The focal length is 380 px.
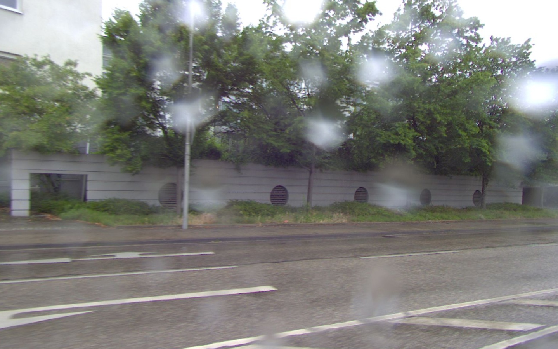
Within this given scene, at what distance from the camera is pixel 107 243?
9.11 meters

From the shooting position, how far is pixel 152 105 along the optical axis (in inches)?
496

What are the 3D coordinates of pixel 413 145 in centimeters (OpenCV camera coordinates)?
(592, -122, 1720)

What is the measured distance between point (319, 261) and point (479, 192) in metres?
18.0

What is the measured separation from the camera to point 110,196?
13.5m

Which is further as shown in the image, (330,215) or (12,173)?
(330,215)

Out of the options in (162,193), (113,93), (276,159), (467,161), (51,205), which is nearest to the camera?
(113,93)

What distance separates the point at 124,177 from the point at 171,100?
3215 millimetres

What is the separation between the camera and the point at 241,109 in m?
14.3

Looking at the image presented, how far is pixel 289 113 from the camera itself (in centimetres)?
1558

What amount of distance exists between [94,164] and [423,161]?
1777 centimetres

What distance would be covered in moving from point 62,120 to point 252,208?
7.10 metres

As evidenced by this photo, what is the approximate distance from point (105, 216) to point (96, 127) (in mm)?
2660

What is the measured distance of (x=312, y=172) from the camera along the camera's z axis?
728 inches

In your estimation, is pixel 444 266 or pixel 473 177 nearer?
pixel 444 266

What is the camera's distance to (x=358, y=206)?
1677cm

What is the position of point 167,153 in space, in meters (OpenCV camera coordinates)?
(-3.90, -0.70, 13.25)

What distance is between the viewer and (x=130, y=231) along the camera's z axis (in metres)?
10.4

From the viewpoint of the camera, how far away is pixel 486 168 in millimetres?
21542

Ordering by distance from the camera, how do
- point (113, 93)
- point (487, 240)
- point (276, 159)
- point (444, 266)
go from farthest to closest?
point (276, 159)
point (487, 240)
point (113, 93)
point (444, 266)

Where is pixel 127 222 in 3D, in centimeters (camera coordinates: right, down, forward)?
(-457, 139, 1125)

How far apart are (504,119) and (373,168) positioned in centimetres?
662

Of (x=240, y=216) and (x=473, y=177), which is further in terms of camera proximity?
(x=473, y=177)
